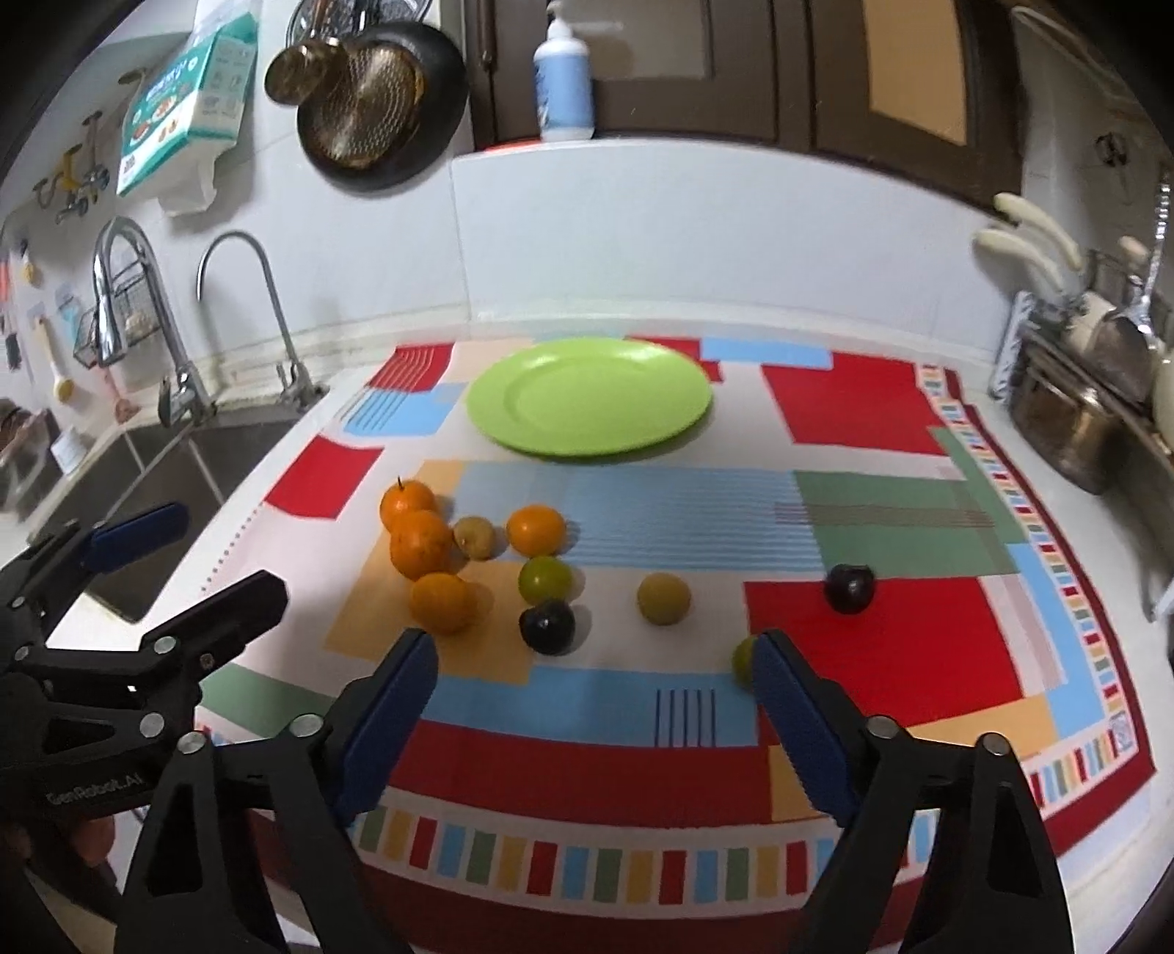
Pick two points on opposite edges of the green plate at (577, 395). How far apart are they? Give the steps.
Physical size ≈ 21.8 cm
Edge pixels: (466, 403), (711, 390)
Size in the image = √((711 - 466)² + (403 - 390)²) = 245 px
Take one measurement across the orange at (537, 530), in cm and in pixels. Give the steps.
Physical size ≈ 3.6 cm
Edge pixels: (506, 533), (566, 528)
Size in the image = √((566 - 506)² + (533 - 528)²) = 60 px
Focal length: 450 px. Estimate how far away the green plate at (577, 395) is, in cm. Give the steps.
Distance from the camera = focal length × physical size / size in the image = 450 × 21.8 / 245 = 40.0 cm
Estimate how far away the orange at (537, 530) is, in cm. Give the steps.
Distance from the camera = focal length × physical size / size in the image = 450 × 3.6 / 60 = 27.0 cm
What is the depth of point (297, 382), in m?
0.47
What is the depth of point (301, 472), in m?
0.34
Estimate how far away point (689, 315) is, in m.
0.47
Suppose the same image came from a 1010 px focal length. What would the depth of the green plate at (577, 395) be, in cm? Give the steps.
Distance from the camera = focal length × physical size / size in the image = 1010 × 21.8 / 245 = 89.9 cm
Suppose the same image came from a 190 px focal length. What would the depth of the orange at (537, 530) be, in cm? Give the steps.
Distance from the camera = focal length × physical size / size in the image = 190 × 3.6 / 60 = 11.4 cm
